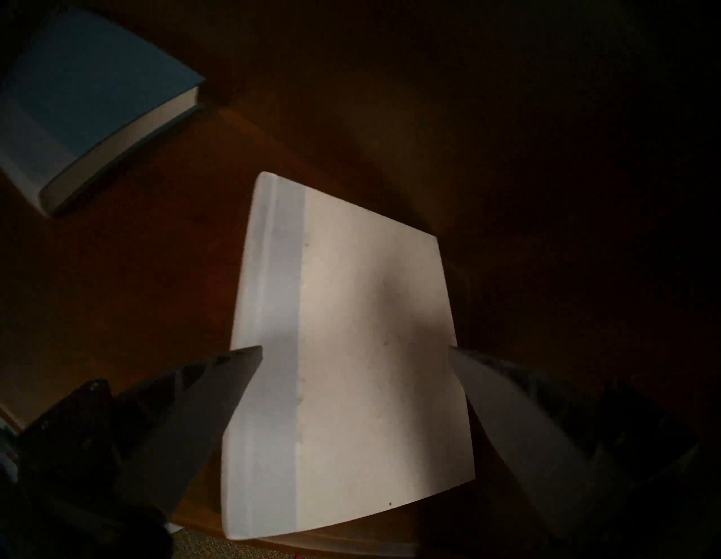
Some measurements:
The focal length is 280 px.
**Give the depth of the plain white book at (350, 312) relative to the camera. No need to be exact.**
The camera is 20 centimetres from the plain white book at (350, 312).

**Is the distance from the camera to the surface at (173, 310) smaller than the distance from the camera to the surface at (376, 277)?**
Yep.

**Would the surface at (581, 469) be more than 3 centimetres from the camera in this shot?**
Yep.

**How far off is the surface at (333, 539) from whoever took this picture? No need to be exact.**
15 centimetres, roughly.

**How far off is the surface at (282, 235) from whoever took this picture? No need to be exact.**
Its depth is about 20 centimetres.

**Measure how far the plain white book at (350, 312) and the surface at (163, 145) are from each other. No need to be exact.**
It comes to 20 centimetres.

